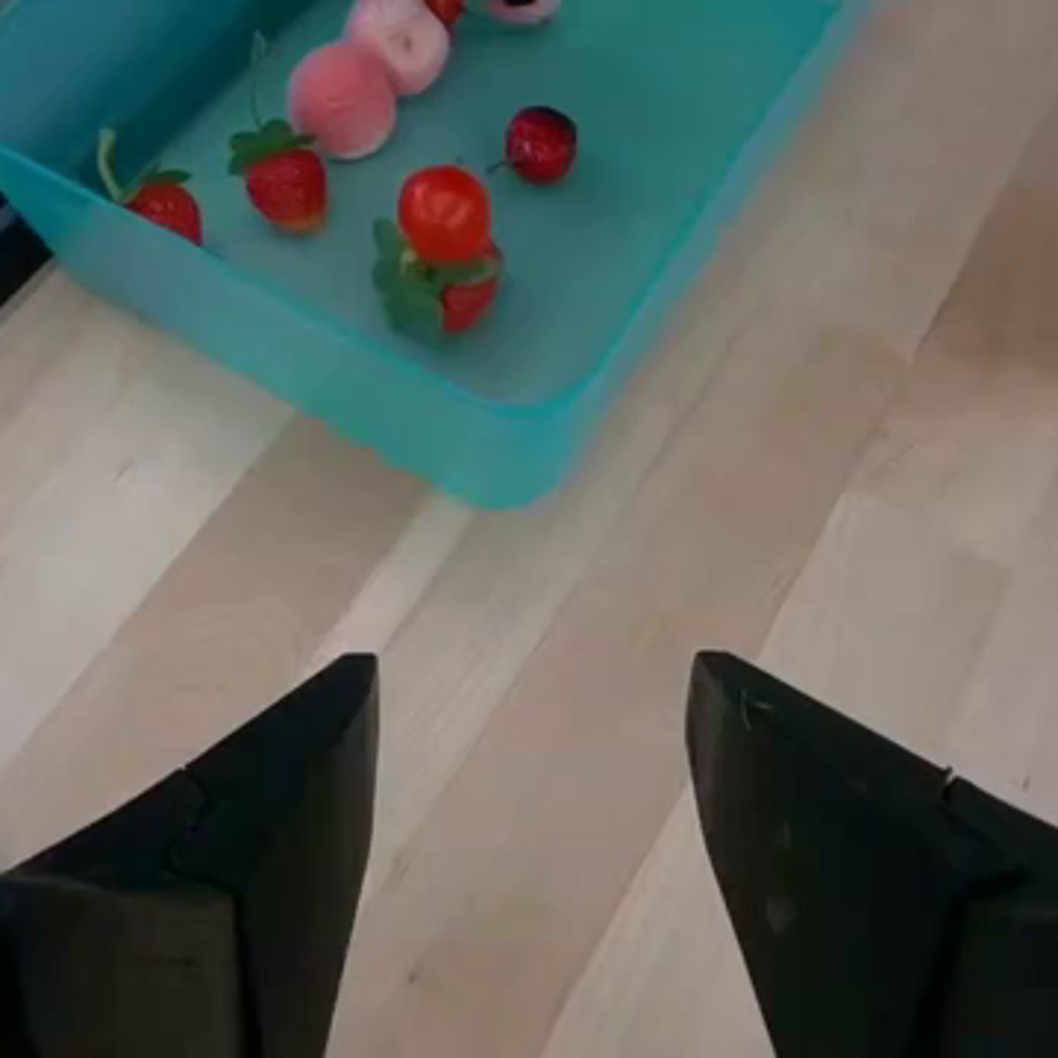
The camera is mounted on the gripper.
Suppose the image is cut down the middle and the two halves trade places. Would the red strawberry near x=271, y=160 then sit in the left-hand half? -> No
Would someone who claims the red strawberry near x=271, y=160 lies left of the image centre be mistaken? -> No
